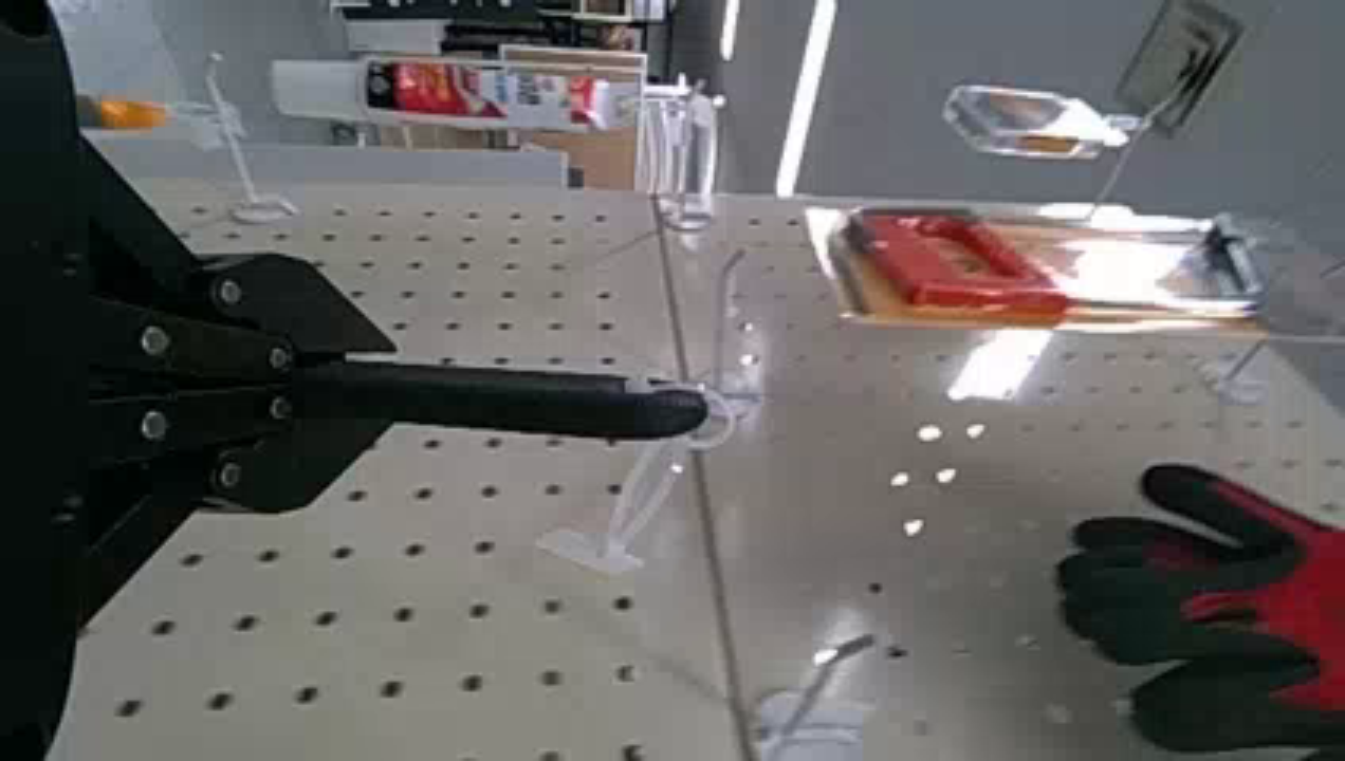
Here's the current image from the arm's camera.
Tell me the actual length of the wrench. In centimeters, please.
The length of the wrench is about 7.0 cm.

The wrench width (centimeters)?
From the image, the width of the wrench is estimated at 1.0 cm.

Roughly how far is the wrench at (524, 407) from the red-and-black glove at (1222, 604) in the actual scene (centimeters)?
Straight-line distance, the wrench to the red-and-black glove: 23.3 cm.

